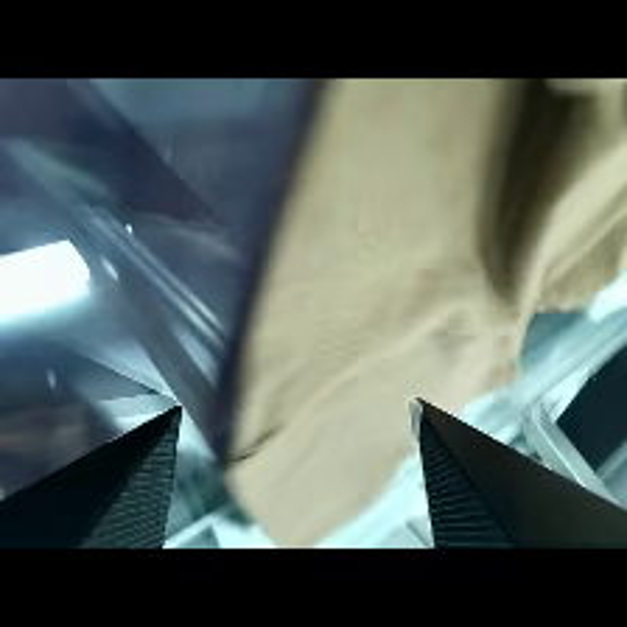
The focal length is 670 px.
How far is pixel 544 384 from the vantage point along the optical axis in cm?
59.0

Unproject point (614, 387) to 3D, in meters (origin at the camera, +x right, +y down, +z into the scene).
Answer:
(0.334, 0.066, 0.696)

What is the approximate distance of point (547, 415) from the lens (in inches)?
22.81

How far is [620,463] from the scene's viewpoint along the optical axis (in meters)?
0.693

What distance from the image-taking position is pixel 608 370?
0.689 m

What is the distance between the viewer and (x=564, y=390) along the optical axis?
2.006 ft

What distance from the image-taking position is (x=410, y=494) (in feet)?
1.493

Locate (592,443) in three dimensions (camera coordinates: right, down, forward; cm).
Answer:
(31.5, 12.6, 70.6)

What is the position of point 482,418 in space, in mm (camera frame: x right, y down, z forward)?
(143, 71, 505)

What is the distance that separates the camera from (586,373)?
636mm

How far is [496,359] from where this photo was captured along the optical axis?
42.9 cm

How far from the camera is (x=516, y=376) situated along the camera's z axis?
0.493 metres
